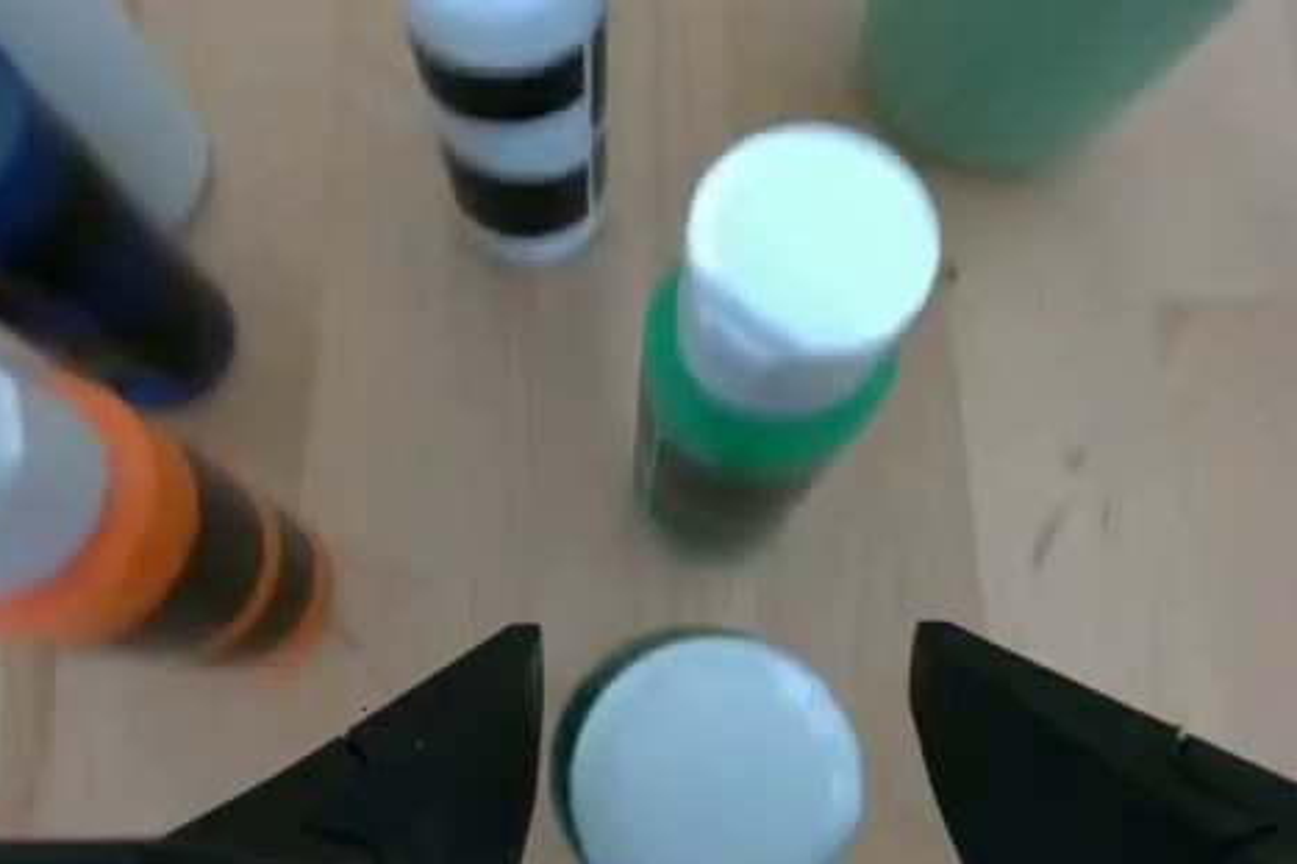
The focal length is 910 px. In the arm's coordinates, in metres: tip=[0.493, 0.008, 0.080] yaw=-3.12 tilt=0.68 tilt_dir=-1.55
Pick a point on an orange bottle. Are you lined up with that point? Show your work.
Orange bottle: at (51, 501)
Going straight down, the gripper lands at: (724, 662)
Error right in the image ≈ -0.075 m
Error up in the image ≈ 0.015 m
Image right, in the arm's axes = (cos(yaw), sin(yaw)) = (cos(-3.12), sin(-3.12)) = (-1.000, -0.022)
Image up, in the arm's axes = (-sin(yaw), cos(yaw)) = (0.022, -1.000)
Move = error right × image right + error up × image up = -0.075 × (-1.000, -0.022) + 0.015 × (0.022, -1.000) = (0.075, -0.013) m
New position = tip + move = (0.493, 0.008) + (0.075, -0.013) = (0.568, -0.005) m
Length of the move = √(0.075² + (-0.013)²) = 0.076 m
Lined up (within 0.02 m)? 0.076 ≥ 0.02, so no
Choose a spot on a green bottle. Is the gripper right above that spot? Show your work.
Green bottle: at (759, 331)
Going straight down, the gripper lands at: (724, 662)
Error right in the image ≈ 0.002 m
Error up in the image ≈ 0.029 m
Image right, in the arm's axes = (cos(yaw), sin(yaw)) = (cos(-3.12), sin(-3.12)) = (-1.000, -0.022)
Image up, in the arm's axes = (-sin(yaw), cos(yaw)) = (0.022, -1.000)
Move = error right × image right + error up × image up = 0.002 × (-1.000, -0.022) + 0.029 × (0.022, -1.000) = (-0.001, -0.029) m
New position = tip + move = (0.493, 0.008) + (-0.001, -0.029) = (0.492, -0.021) m
Length of the move = √((-0.001)² + (-0.029)²) = 0.029 m
Lined up (within 0.02 m)? 0.029 ≥ 0.02, so no
